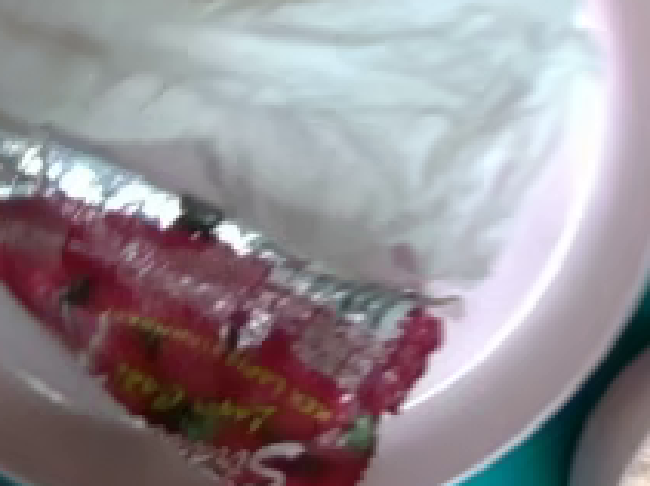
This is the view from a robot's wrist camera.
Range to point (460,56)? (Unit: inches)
Somewhere near 8.6 inches.
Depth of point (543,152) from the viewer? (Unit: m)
0.240 metres, roughly.
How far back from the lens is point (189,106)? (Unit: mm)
I'd estimate 211 millimetres.
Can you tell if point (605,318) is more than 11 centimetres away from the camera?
Yes
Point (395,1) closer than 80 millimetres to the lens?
No
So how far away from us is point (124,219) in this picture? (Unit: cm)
The camera is 21.0 centimetres from point (124,219).
